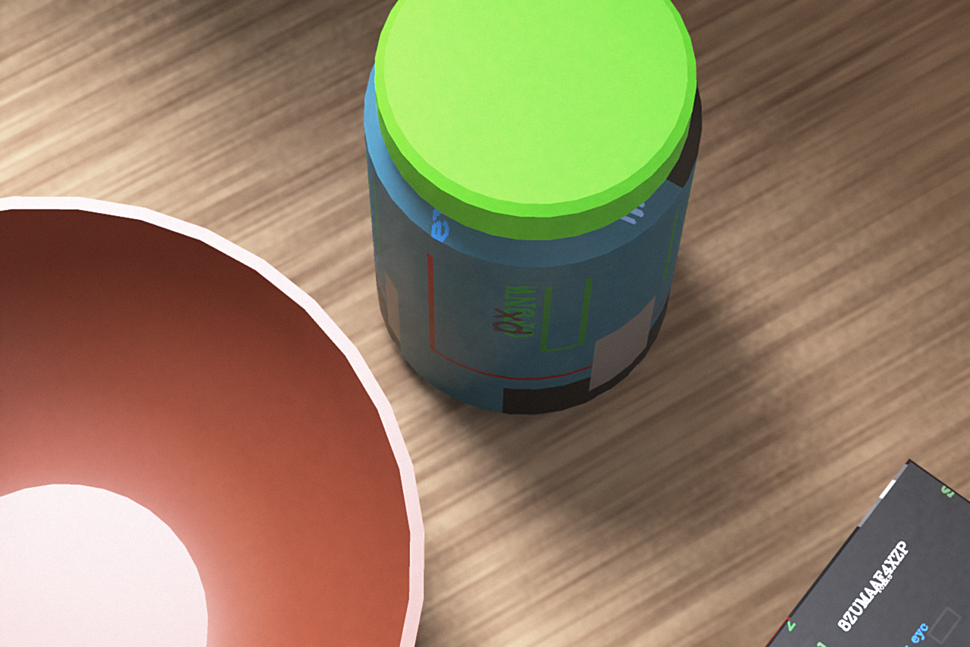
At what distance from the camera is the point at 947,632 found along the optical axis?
52.1cm

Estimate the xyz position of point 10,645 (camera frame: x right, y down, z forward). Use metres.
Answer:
(-0.110, 0.075, 0.553)

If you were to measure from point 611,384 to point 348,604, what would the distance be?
0.088 m

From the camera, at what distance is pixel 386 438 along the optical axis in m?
0.520

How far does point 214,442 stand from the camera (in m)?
0.564

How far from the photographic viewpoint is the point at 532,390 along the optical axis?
0.560 meters

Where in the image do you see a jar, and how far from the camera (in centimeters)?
[529,191], 48.0 centimeters

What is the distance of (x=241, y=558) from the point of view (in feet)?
1.836

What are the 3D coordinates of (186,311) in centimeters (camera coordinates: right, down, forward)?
(-6.9, -0.3, 55.4)

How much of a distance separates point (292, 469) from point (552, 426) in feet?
0.221

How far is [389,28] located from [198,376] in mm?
110

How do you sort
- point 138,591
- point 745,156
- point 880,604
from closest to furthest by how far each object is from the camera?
point 880,604 → point 138,591 → point 745,156

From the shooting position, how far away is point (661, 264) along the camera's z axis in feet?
1.738

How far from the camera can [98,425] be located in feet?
1.870

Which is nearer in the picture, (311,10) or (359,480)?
(359,480)

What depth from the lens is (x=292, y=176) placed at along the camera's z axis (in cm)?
60.6

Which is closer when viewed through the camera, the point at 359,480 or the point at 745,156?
the point at 359,480

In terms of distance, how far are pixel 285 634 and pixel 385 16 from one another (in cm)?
17.1
